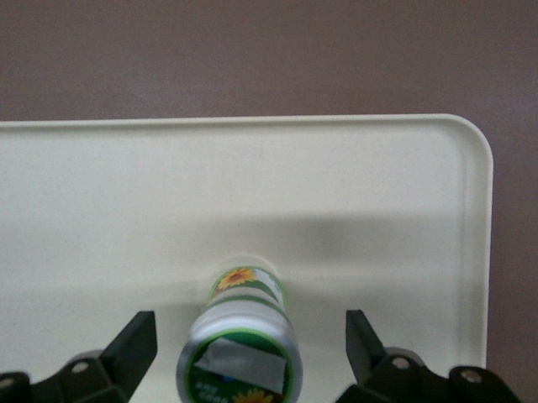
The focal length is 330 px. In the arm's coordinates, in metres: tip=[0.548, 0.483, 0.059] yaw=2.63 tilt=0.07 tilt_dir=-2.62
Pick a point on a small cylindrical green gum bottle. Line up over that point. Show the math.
Small cylindrical green gum bottle: pixel (242, 337)
Where the gripper would land: (252, 313)
Gap right in the image ≈ -0.004 m
Gap up in the image ≈ -0.001 m
Image right, in the arm's axes = (cos(yaw), sin(yaw)) = (cos(2.63), sin(2.63)) = (-0.872, 0.490)
Image up, in the arm's axes = (-sin(yaw), cos(yaw)) = (-0.490, -0.872)
Move = gap right · image right + gap up · image up = -0.004 · (-0.872, 0.490) + (-0.001) · (-0.490, -0.872) = (0.004, -0.001) m
Goal = tip + move = (0.548, 0.483) + (0.004, -0.001) = (0.552, 0.482) m
Length of the move = √(0.004² + (-0.001)²) = 0.004 m
Lined up already (within 0.02 m)? 0.004 < 0.02, so yes
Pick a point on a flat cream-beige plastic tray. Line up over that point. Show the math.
Flat cream-beige plastic tray: pixel (118, 193)
Where the gripper would land: (252, 313)
Gap right in the image ≈ -0.088 m
Gap up in the image ≈ 0.057 m
Image right, in the arm's axes = (cos(yaw), sin(yaw)) = (cos(2.63), sin(2.63)) = (-0.872, 0.490)
Image up, in the arm's axes = (-sin(yaw), cos(yaw)) = (-0.490, -0.872)
Move = gap right · image right + gap up · image up = -0.088 · (-0.872, 0.490) + 0.057 · (-0.490, -0.872) = (0.049, -0.093) m
Goal = tip + move = (0.548, 0.483) + (0.049, -0.093) = (0.597, 0.390) m
Length of the move = √(0.049² + (-0.093)²) = 0.105 m
Lined up already (within 0.02 m)? 0.105 ≥ 0.02, so no
